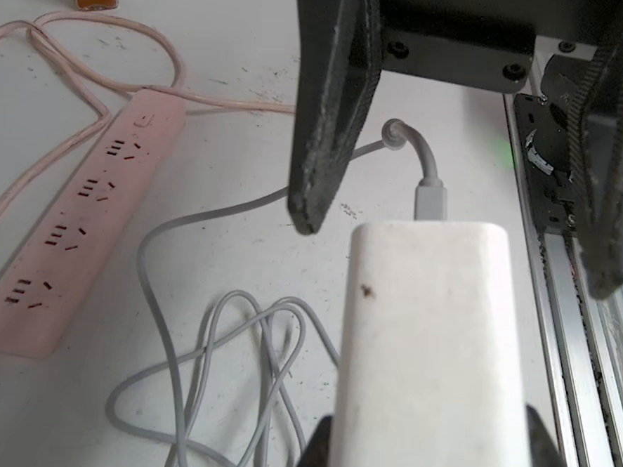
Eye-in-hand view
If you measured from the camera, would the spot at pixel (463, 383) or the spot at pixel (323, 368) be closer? the spot at pixel (463, 383)
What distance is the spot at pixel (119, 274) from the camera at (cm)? about 41.2 cm
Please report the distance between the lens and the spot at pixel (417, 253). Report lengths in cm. about 8.3 cm
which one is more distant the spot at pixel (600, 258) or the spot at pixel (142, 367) the spot at pixel (142, 367)
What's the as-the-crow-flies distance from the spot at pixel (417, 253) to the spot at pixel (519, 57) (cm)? about 9.0 cm
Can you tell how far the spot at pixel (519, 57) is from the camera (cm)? about 13.6 cm
